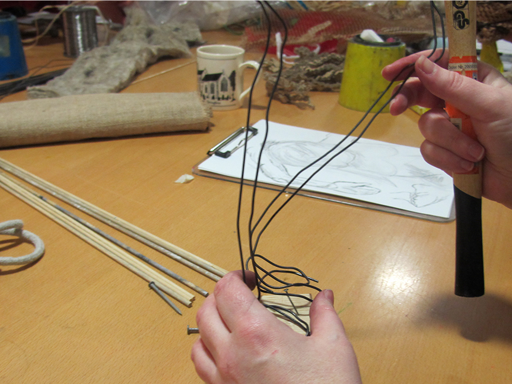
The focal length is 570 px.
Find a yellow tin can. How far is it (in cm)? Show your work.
Pixel: (367, 73)
Edges: (352, 109), (382, 35)
Size in pixels = √((382 − 352)² + (109 − 35)²) = 80 px
True size ≈ 11.6 cm
Distance from the camera = focal length × true size ÷ size in pixels = 570 × 11.6 ÷ 80 = 82.7 cm
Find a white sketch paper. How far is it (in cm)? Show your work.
Pixel: (342, 171)
Edges: (209, 157), (452, 189)
Size in pixels = √((452 − 209)² + (189 − 157)²) = 245 px
True size ≈ 29.6 cm
Distance from the camera = focal length × true size ÷ size in pixels = 570 × 29.6 ÷ 245 = 68.9 cm
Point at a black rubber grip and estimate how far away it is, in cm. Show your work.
Pixel: (468, 245)
Edges: (465, 193), (470, 296)
Size in pixels = √((470 − 465)² + (296 − 193)²) = 103 px
True size ≈ 9.1 cm
Distance from the camera = focal length × true size ÷ size in pixels = 570 × 9.1 ÷ 103 = 50.4 cm
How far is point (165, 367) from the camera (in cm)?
45.0
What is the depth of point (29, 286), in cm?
50.7
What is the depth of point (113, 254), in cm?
53.9
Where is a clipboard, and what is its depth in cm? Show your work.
Pixel: (320, 195)
Edges: (207, 152), (451, 220)
Size in pixels = √((451 − 207)² + (220 − 152)²) = 253 px
True size ≈ 29.1 cm
Distance from the camera = focal length × true size ÷ size in pixels = 570 × 29.1 ÷ 253 = 65.6 cm
